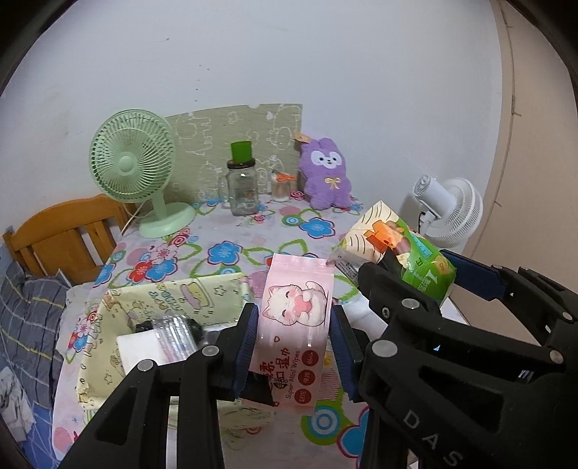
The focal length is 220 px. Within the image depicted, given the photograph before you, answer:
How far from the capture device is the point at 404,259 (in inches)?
4.51

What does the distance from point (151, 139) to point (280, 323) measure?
425 millimetres

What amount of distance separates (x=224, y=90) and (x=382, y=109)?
49.7 centimetres

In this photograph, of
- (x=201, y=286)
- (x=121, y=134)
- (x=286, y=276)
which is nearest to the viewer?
(x=286, y=276)

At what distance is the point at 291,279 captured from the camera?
0.413 ft

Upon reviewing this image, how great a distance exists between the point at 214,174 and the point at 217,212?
0.431ft

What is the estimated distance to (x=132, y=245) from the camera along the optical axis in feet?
1.491

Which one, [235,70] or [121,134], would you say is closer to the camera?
[121,134]

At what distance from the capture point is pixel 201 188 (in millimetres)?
621

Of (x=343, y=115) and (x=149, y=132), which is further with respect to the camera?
(x=343, y=115)

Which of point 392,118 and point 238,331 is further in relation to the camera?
point 392,118

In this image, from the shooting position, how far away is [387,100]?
21.99 inches

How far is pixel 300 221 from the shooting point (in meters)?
0.531

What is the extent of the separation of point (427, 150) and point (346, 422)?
3.001 feet

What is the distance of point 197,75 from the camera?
0.416 m

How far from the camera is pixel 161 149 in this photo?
352 millimetres

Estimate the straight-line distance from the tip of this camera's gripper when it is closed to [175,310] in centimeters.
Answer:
18.6

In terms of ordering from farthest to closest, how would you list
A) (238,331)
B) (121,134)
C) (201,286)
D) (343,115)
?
(343,115)
(121,134)
(201,286)
(238,331)

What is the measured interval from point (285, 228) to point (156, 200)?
0.343 metres

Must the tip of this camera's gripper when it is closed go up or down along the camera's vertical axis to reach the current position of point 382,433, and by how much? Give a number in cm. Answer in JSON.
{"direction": "down", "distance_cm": 1.8}

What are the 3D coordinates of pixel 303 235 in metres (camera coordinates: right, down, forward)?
(0.027, -0.037, 0.482)

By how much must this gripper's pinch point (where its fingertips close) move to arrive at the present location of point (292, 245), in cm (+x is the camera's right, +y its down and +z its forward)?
(0.2, -4.9, 32.3)

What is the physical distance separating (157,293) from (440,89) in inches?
41.32

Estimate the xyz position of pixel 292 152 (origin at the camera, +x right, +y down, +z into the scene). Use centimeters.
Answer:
(0.2, -30.1, 62.0)

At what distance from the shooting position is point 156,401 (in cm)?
5.1

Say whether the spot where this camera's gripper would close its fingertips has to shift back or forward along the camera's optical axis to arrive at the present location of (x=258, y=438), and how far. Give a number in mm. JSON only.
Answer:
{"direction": "forward", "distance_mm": 44}

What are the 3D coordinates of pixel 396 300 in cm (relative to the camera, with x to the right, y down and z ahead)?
(4.4, 2.0, 8.5)
